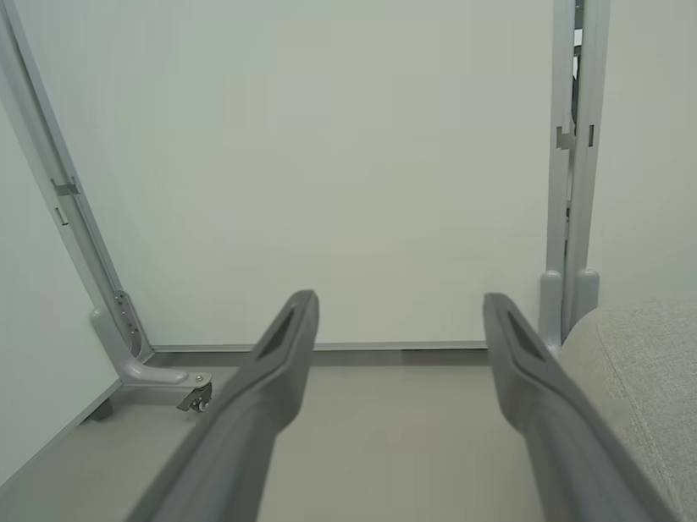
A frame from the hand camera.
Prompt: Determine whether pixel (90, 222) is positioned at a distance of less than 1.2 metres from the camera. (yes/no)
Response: Yes.

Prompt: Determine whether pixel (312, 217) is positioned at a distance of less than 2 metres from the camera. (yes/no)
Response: Yes.

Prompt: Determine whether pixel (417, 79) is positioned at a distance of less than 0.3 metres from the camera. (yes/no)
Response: No.

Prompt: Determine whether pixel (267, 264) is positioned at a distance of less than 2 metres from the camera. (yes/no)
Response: Yes.

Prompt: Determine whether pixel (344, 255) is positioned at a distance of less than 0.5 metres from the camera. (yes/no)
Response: No.

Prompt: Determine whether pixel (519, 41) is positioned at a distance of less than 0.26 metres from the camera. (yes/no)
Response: No.

